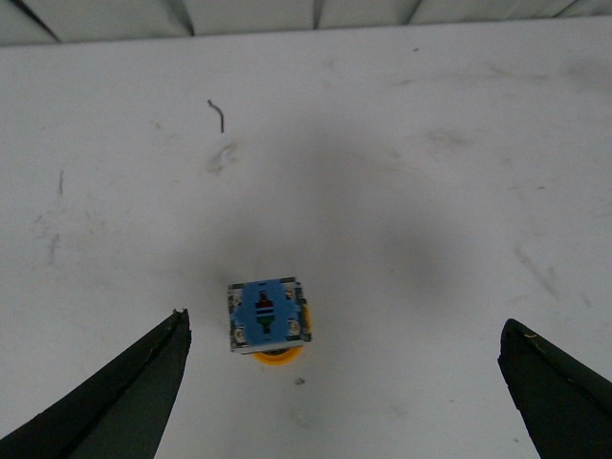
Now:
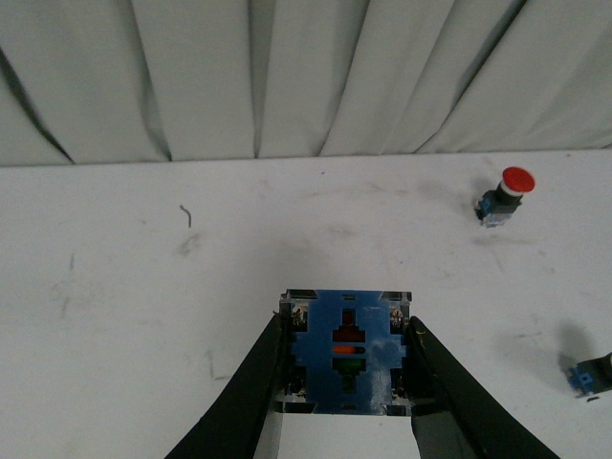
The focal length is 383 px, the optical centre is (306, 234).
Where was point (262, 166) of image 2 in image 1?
[326, 41]
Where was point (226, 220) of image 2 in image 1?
[274, 122]
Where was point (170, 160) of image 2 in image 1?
[192, 33]
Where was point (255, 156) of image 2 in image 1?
[315, 26]
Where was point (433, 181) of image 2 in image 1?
[590, 59]
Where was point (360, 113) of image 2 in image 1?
out of view
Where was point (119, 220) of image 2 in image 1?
[123, 123]
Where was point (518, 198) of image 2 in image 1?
out of view
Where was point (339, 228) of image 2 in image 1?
[444, 133]
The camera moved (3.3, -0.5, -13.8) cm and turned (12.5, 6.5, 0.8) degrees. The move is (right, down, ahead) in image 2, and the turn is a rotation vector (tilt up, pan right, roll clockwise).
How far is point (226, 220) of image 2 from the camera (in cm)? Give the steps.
Match in image 1: (274, 122)
Lens distortion: small
Without the rotation = (274, 122) rotated by (-12.5, -6.5, -0.8) degrees = (231, 208)
Parallax in y = 208 − 220 = -12 px
Pixels from centre = 208 − 234 = -26 px
Depth = (focal length × move down − pixels from centre × move ahead) ÷ parallax = (383 × (-0.5) − (-26) × (-13.8)) ÷ (-12) = (-191.5 − 358.8) ÷ (-12) = -550.3 ÷ (-12) = 45.9 cm
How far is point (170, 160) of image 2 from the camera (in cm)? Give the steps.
Match in image 1: (192, 33)
Lens distortion: small
Without the rotation = (192, 33) rotated by (-12.5, -6.5, -0.8) degrees = (153, 126)
Parallax in y = 126 − 160 = -34 px
Pixels from centre = 126 − 234 = -108 px
Depth = (focal length × move down − pixels from centre × move ahead) ÷ parallax = (383 × (-0.5) − (-108) × (-13.8)) ÷ (-34) = (-191.5 − 1490.4) ÷ (-34) = -1681.9 ÷ (-34) = 49.5 cm
